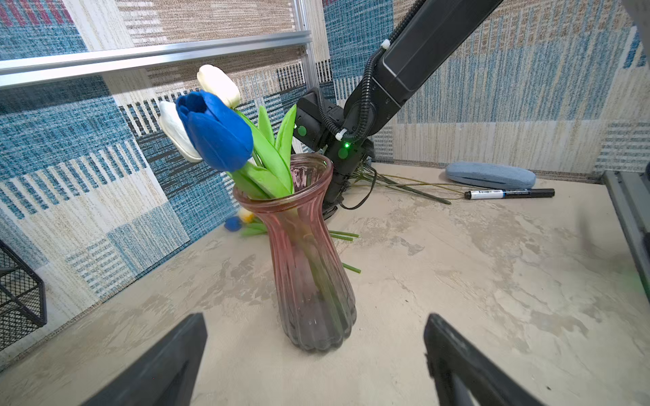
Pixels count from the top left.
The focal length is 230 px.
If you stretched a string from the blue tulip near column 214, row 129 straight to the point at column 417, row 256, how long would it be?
About 37.5 centimeters.

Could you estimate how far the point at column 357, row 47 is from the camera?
About 67.4 centimeters.

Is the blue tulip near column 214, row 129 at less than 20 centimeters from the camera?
Yes.

